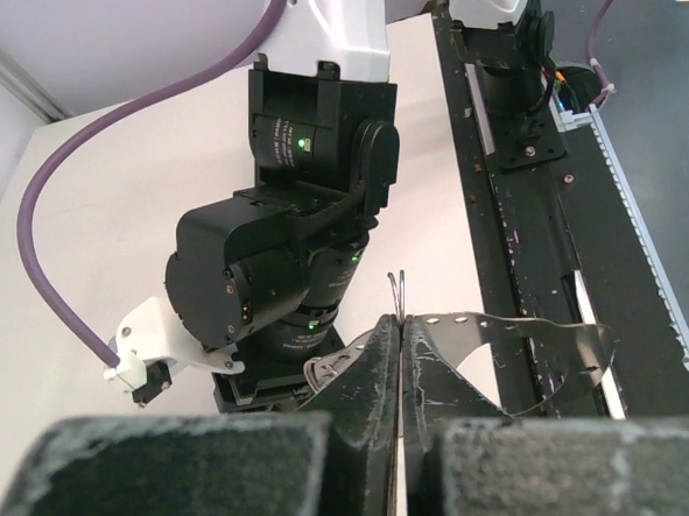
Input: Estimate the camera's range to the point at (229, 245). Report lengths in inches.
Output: ~9.5in
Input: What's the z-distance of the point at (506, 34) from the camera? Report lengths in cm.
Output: ~44.8cm
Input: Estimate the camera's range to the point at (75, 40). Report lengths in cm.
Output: ~86.3cm
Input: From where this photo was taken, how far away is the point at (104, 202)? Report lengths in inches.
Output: ~29.7in
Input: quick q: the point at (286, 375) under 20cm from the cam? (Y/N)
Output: N
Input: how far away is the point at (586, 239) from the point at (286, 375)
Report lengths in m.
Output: ~0.304m
